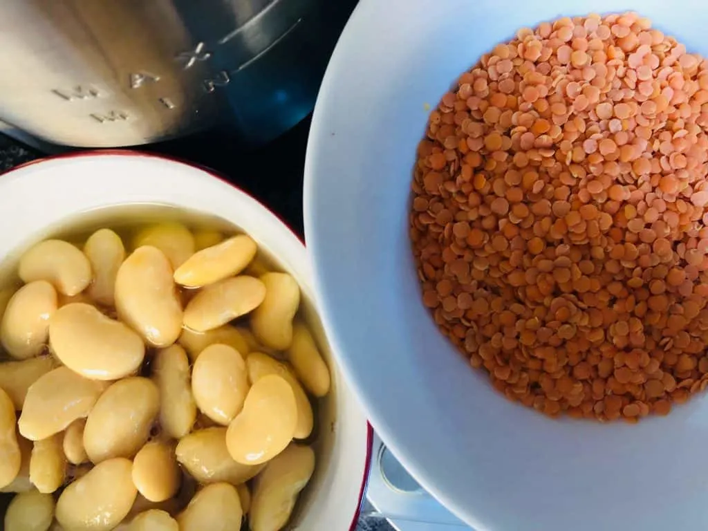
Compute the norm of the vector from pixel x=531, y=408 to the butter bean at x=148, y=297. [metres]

0.10 metres

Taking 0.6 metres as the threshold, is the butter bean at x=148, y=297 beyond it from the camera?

no

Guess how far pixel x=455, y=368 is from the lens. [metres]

0.27 metres

